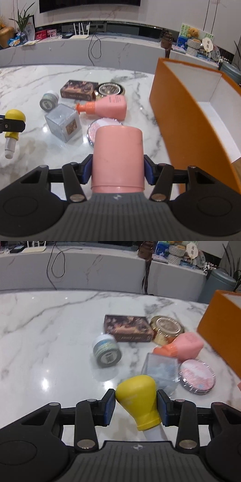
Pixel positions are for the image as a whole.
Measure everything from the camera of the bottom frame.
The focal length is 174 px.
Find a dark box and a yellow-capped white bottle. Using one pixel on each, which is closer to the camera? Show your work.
Dark box: pixel (129, 328), depth ≈ 31.5 cm
Yellow-capped white bottle: pixel (138, 401), depth ≈ 13.2 cm
Comparison: 13.2 < 31.5
Answer: yellow-capped white bottle
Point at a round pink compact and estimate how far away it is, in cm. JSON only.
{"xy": [197, 379], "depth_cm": 27.6}
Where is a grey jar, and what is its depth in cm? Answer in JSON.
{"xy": [106, 352], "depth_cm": 24.8}
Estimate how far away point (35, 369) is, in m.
0.23
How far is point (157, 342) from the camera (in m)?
0.34
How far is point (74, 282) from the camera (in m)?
1.22
